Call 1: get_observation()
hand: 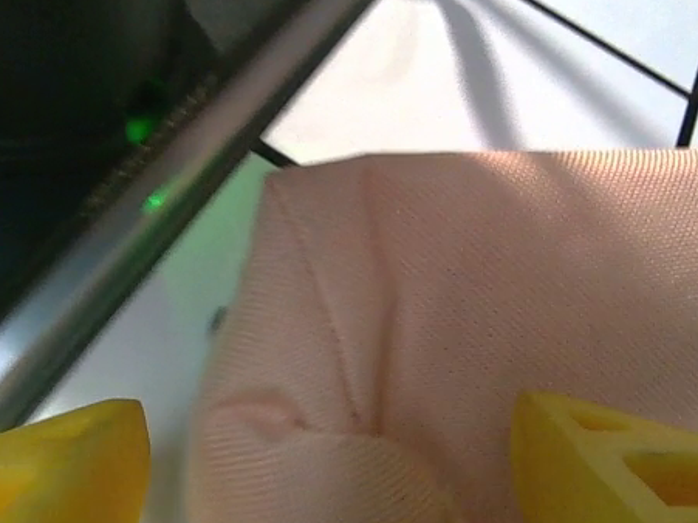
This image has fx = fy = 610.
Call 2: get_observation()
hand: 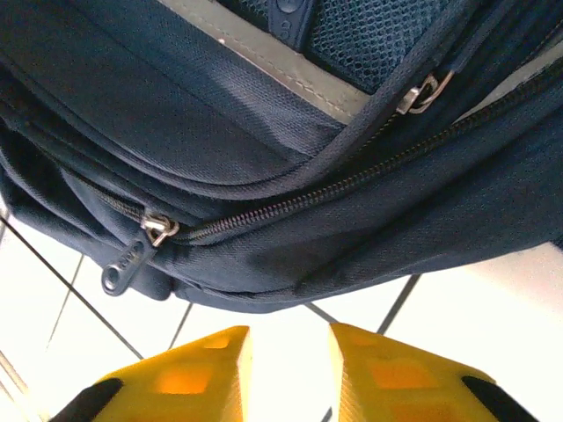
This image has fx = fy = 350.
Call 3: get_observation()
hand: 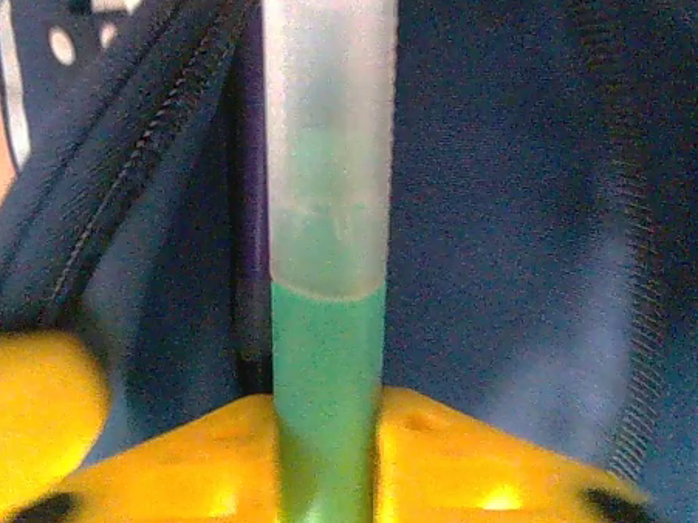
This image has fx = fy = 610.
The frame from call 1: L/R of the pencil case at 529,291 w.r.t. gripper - Right.
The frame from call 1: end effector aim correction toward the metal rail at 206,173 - 26 mm to the left, 16 mm up.
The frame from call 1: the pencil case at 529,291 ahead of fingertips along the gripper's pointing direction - 25 mm.
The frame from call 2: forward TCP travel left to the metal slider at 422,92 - 21 mm.
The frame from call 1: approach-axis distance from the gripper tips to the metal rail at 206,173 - 59 mm.
